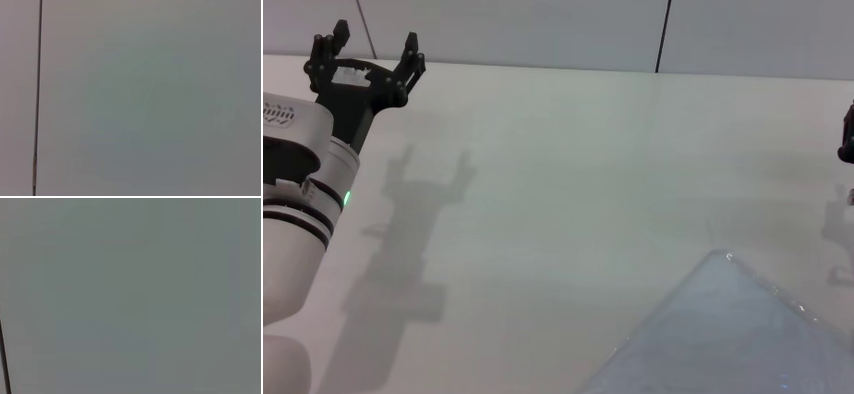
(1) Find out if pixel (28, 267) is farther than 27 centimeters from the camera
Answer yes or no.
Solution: yes
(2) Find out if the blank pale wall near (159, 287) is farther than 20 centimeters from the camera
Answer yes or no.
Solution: yes
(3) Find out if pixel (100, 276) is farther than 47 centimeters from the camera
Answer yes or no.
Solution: no
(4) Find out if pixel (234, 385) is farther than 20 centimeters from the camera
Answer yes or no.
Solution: yes
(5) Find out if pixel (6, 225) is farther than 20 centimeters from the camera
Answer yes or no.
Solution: yes
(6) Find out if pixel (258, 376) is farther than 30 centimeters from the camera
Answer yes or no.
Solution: yes
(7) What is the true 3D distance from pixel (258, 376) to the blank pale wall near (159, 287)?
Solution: Estimated: 11.0 centimeters.
